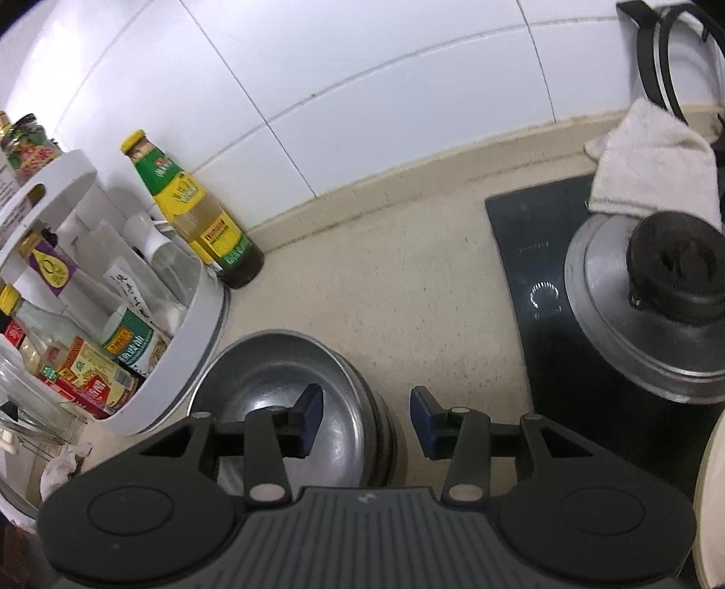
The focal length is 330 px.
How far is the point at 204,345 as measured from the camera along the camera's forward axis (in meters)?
0.380

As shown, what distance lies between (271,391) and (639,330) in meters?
0.237

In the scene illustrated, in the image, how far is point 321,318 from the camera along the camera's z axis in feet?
1.123

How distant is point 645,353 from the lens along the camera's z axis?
0.158m

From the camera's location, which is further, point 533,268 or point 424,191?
point 424,191

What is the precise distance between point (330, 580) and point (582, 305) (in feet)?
0.779

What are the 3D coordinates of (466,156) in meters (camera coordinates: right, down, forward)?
(0.120, -0.188, 0.358)

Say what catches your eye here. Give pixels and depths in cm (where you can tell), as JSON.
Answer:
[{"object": "black cooktop", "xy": [535, 281], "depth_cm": 24.3}, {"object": "green-labelled bottle", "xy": [199, 217], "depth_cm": 38.2}, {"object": "lidded steel pot", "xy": [648, 308], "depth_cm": 17.0}, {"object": "white cloth", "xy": [652, 168]}]

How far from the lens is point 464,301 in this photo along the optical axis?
10.77 inches

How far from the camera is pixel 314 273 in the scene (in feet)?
1.311

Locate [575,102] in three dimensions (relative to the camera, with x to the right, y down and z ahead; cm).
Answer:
(25.1, -25.4, 28.5)

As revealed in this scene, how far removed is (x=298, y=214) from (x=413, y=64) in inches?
9.89

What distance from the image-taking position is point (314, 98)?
330 millimetres

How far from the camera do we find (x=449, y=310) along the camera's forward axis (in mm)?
275

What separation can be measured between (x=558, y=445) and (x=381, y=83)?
14.92 inches

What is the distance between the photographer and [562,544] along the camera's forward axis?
38mm

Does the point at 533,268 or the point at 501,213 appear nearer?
the point at 533,268

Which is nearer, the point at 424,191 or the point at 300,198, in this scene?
the point at 424,191
